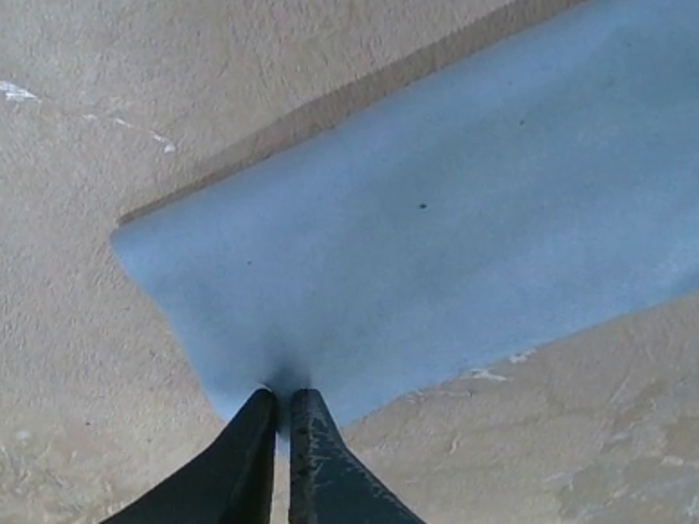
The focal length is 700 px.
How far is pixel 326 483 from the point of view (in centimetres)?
9.1

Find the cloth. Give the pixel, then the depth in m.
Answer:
(514, 229), 0.142 m

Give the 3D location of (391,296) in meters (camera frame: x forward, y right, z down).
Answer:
(0.146, 0.009, 0.007)

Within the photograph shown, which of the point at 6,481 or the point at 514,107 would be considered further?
the point at 6,481

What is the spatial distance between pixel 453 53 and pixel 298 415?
0.07 metres

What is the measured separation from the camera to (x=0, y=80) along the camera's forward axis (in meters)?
0.12

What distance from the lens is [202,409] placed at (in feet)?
0.52

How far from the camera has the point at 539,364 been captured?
0.16m

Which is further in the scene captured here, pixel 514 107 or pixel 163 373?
pixel 163 373

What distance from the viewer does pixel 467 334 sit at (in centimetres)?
15.3

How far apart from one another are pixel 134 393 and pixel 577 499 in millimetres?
117

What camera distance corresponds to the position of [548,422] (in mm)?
170

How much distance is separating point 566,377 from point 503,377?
0.050 feet

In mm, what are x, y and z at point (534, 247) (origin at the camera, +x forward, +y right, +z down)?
(144, 38, -3)

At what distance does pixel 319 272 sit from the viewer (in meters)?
0.14

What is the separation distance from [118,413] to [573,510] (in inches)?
4.72

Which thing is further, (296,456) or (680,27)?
(680,27)

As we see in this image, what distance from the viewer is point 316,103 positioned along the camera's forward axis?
0.425 feet
